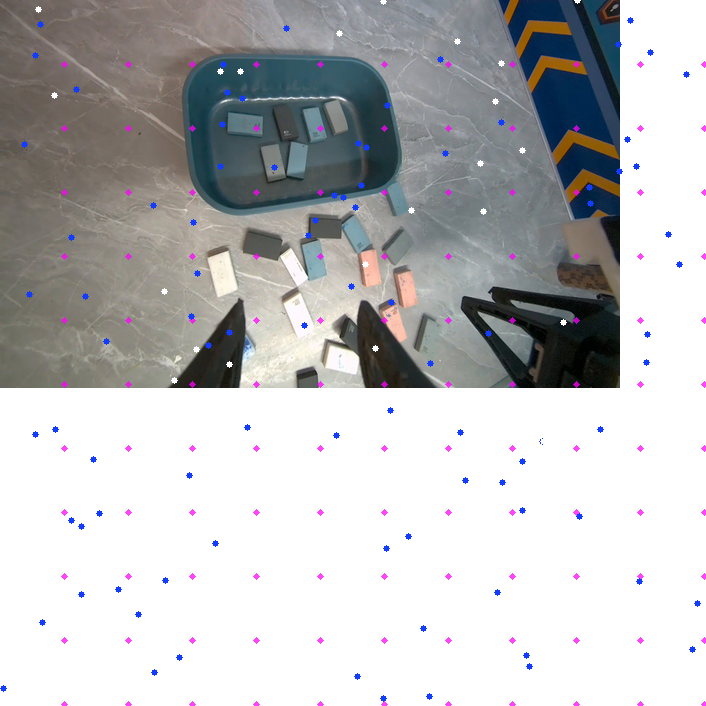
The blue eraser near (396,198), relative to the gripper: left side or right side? right
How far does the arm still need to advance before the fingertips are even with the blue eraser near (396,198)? 22.4 cm
